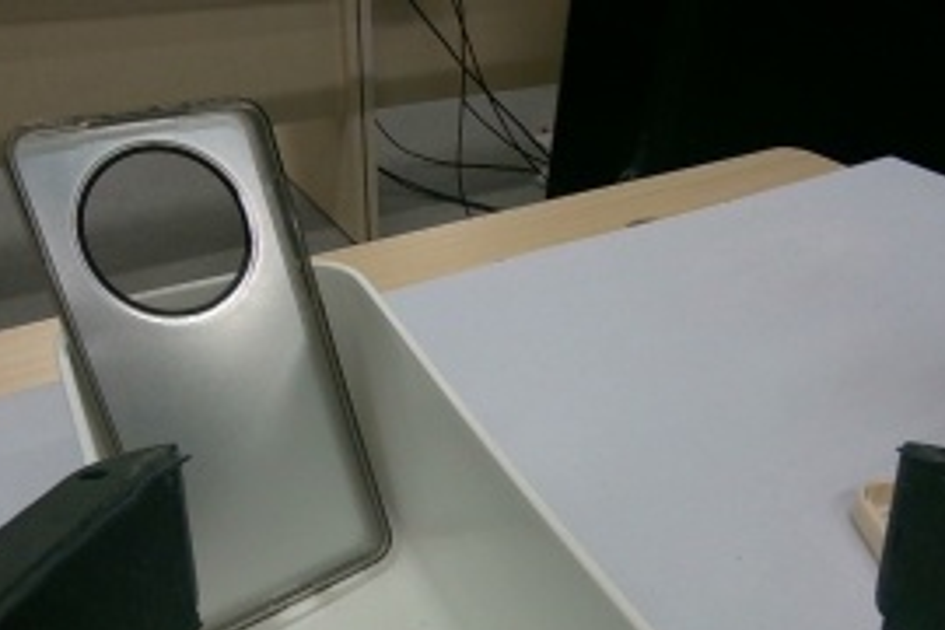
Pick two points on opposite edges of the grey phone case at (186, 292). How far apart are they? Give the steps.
Actual span ≈ 16.2 cm
Endpoints: (130, 120), (288, 602)
Apparent span = √((288 - 130)² + (602 - 120)²) = 507 px
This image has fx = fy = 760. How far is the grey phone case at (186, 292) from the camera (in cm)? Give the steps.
Depth = focal length · actual span / apparent span = 760 · 16.2 / 507 = 24.3 cm
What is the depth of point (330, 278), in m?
0.262
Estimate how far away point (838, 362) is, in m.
0.402
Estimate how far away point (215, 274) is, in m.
1.752
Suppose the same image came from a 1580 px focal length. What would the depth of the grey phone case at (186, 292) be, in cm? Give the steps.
Depth = focal length · actual span / apparent span = 1580 · 16.2 / 507 = 50.5 cm
